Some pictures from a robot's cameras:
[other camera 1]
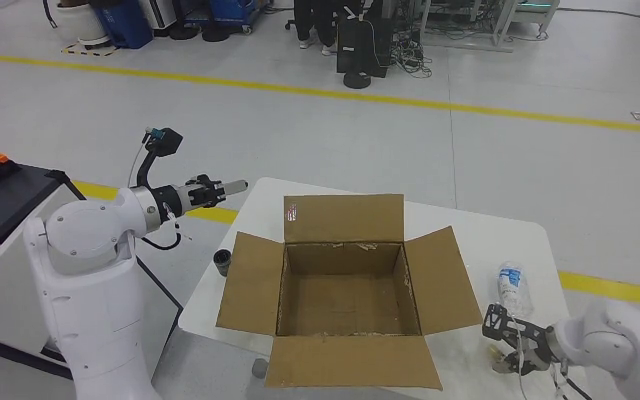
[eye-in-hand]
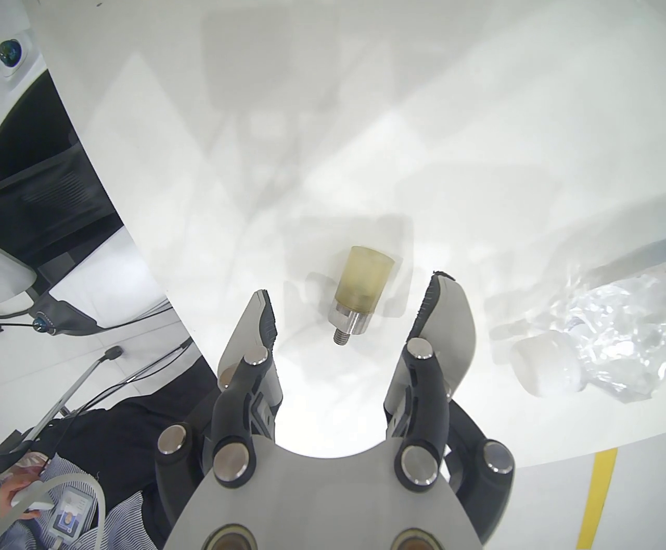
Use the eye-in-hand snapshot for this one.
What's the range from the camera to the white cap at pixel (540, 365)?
12.0 centimetres
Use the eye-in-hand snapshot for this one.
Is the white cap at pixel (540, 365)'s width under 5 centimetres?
yes
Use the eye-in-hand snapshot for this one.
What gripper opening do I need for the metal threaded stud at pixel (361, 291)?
2.5 centimetres
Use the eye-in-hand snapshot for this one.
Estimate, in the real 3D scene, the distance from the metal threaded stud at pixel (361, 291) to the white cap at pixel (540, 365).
9.6 centimetres
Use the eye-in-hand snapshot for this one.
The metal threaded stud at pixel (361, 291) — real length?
6.2 centimetres
